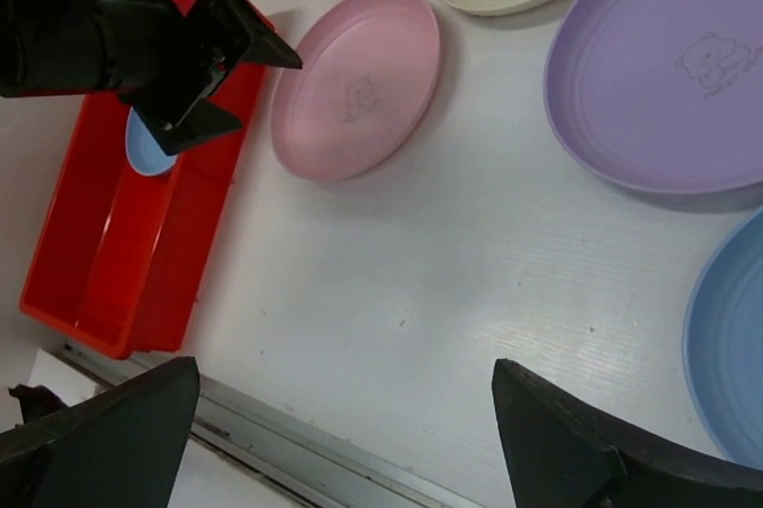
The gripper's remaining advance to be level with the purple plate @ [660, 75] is 25.9 centimeters.
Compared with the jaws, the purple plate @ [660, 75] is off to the right.
